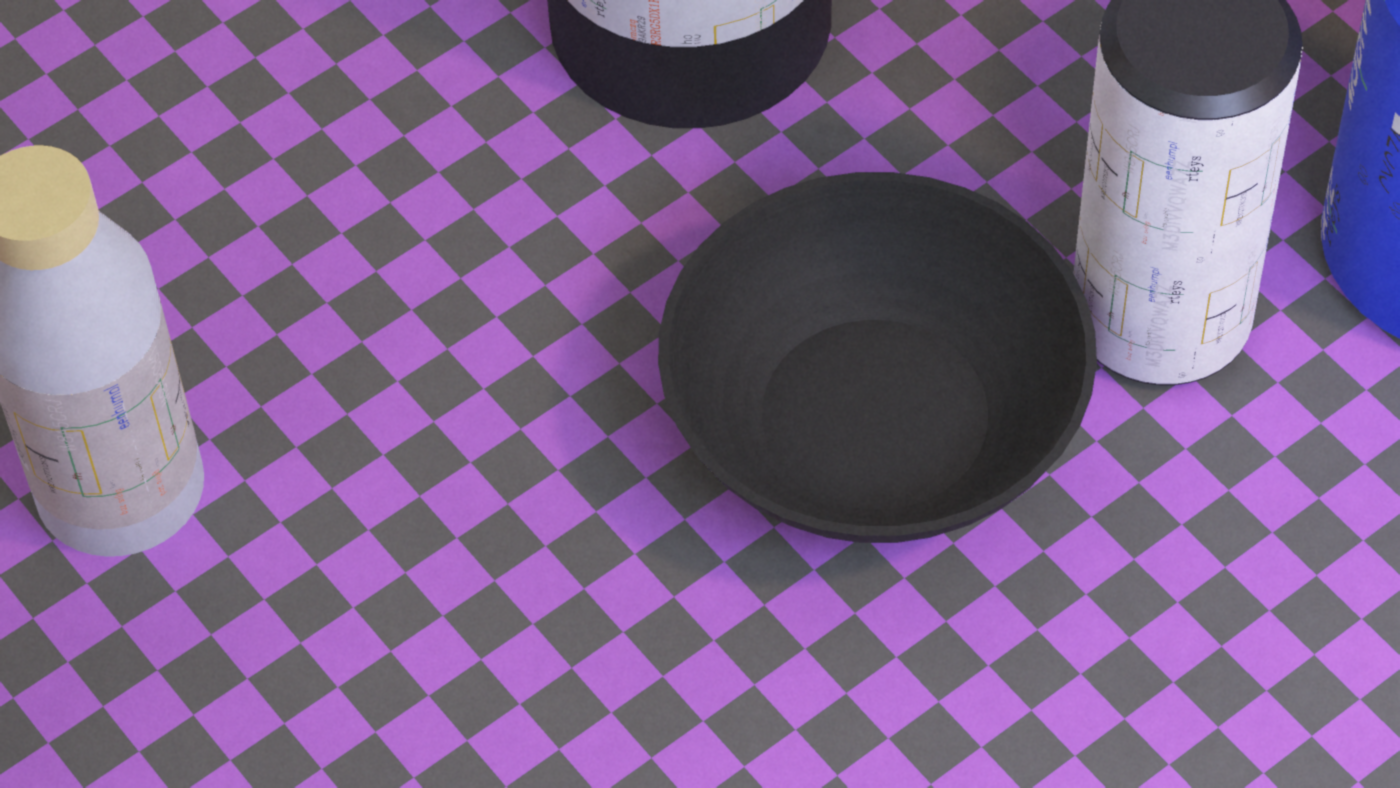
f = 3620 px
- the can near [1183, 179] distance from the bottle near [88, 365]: 12 in.
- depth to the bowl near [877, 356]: 41 in.
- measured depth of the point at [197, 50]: 44 in.
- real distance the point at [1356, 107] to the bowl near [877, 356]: 6 in.
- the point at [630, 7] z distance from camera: 42 in.
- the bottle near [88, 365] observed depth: 37 in.
